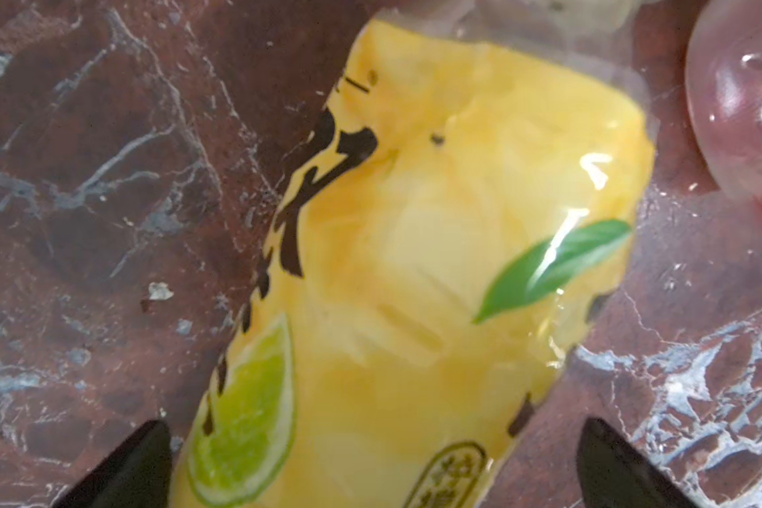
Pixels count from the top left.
Horizontally in the frame, is the yellow-labelled bottle at [444, 257] to the right or left of the hand?
=> right
To narrow the gap to the yellow-labelled bottle at [444, 257], which vertical direction should the gripper move in the picture?
=> up
